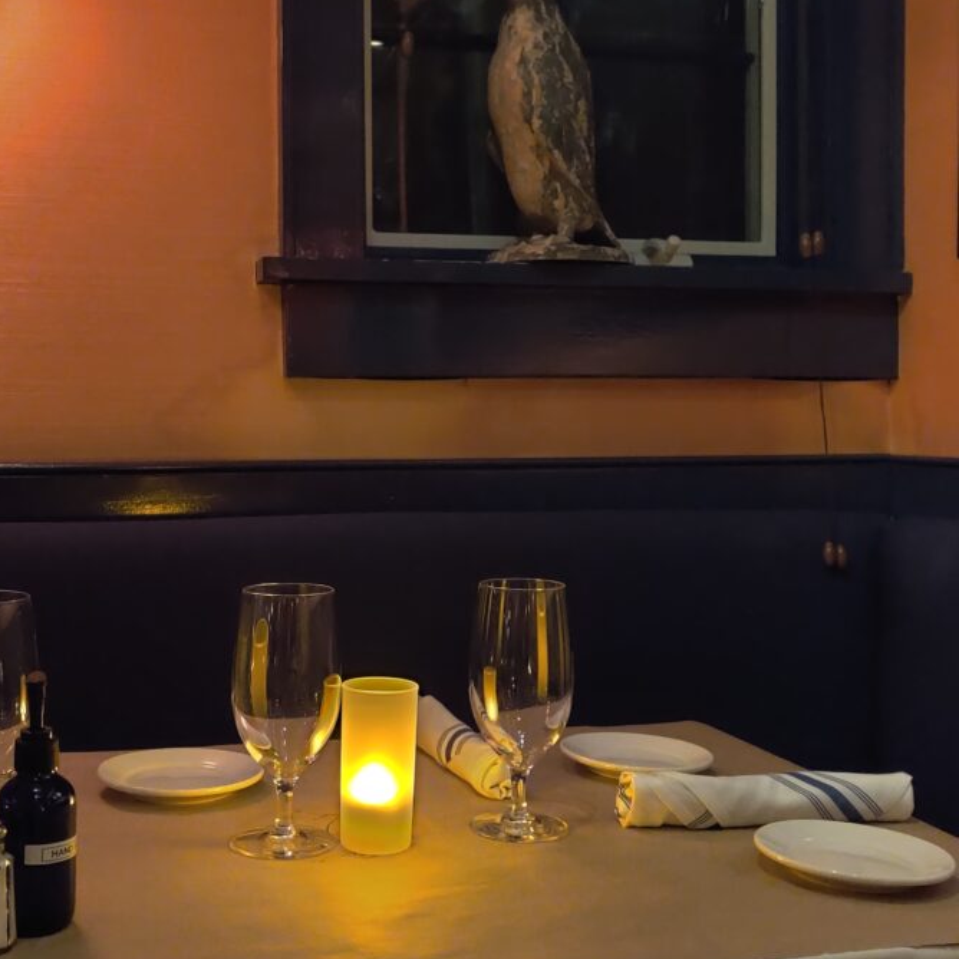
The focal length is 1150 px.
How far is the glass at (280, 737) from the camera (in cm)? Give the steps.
Opposite edges: (287, 582), (286, 860)
Actual size ≈ 21.1 cm
Size in the image = √((287 - 286)² + (860 - 582)²) = 278 px
Depth = focal length × actual size / size in the image = 1150 × 21.1 / 278 = 87.3 cm
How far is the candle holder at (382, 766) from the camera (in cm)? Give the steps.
Opposite edges: (380, 677), (373, 856)
Actual size ≈ 13.7 cm
Size in the image = √((380 - 373)² + (856 - 677)²) = 179 px
Depth = focal length × actual size / size in the image = 1150 × 13.7 / 179 = 88.0 cm
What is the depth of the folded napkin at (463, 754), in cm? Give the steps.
Opposite edges: (417, 717), (508, 790)
Actual size ≈ 11.3 cm
Size in the image = √((508 - 417)² + (790 - 717)²) = 117 px
Depth = focal length × actual size / size in the image = 1150 × 11.3 / 117 = 111.1 cm
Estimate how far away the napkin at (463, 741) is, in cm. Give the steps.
Opposite edges: (417, 715), (509, 789)
Actual size ≈ 11.3 cm
Size in the image = √((509 - 417)² + (789 - 715)²) = 118 px
Depth = focal length × actual size / size in the image = 1150 × 11.3 / 118 = 110.1 cm
